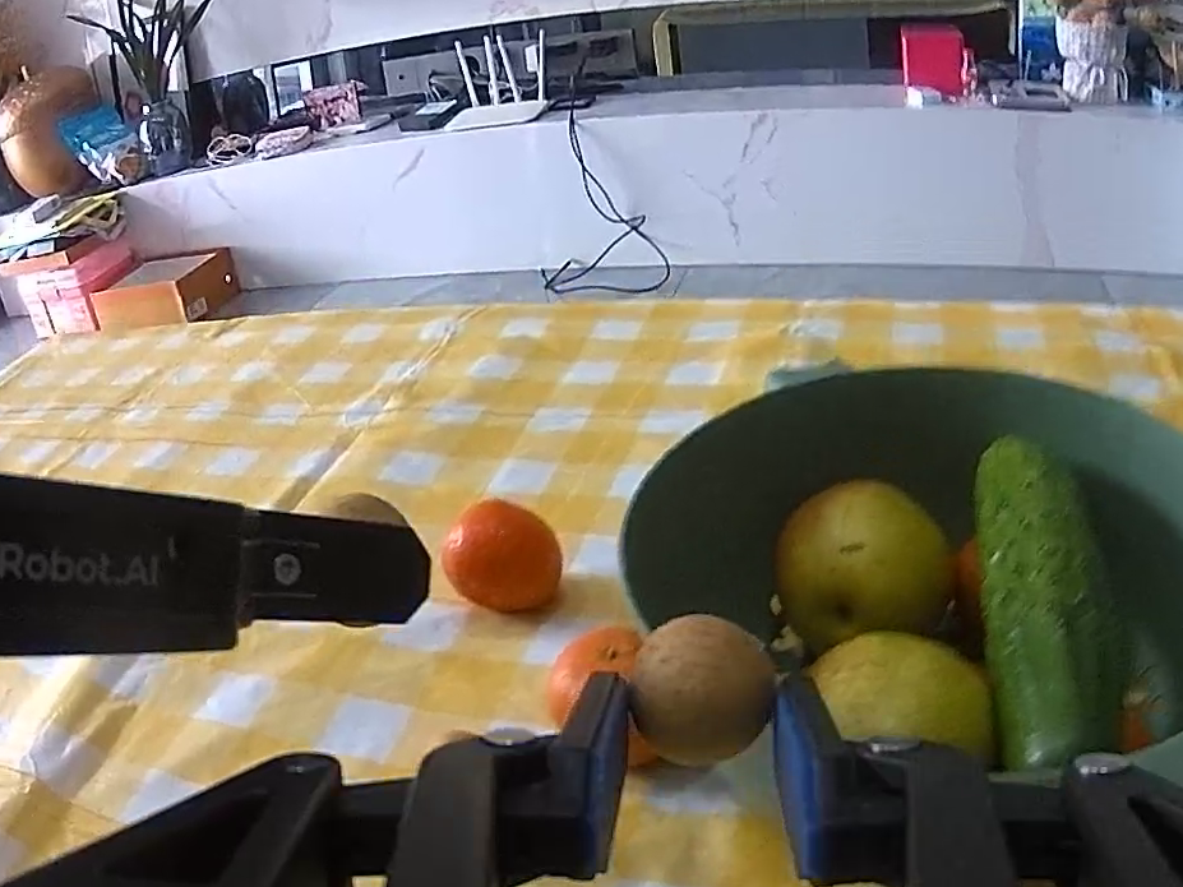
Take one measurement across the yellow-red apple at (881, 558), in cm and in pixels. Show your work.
Actual size ~ 6.0 cm
Opposite edges: (775, 576), (952, 547)
Size in the image = sqrt((952 - 775)**2 + (576 - 547)**2) = 179 px
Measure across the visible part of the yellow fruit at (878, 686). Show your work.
Actual size ~ 5.1 cm
Opposite edges: (806, 673), (992, 707)
Size in the image = sqrt((992 - 806)**2 + (707 - 673)**2) = 189 px
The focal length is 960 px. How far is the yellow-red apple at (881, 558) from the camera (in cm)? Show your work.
Depth = focal length * actual size / size in the image = 960 * 6.0 / 179 = 32.2 cm
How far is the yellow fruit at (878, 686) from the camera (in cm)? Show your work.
Depth = focal length * actual size / size in the image = 960 * 5.1 / 189 = 25.9 cm
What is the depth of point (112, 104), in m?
2.000
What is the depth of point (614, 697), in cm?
12.5
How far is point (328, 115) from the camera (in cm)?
202.8
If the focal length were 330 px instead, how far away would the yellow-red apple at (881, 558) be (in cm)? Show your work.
Depth = focal length * actual size / size in the image = 330 * 6.0 / 179 = 11.1 cm
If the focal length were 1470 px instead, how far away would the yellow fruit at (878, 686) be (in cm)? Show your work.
Depth = focal length * actual size / size in the image = 1470 * 5.1 / 189 = 39.7 cm
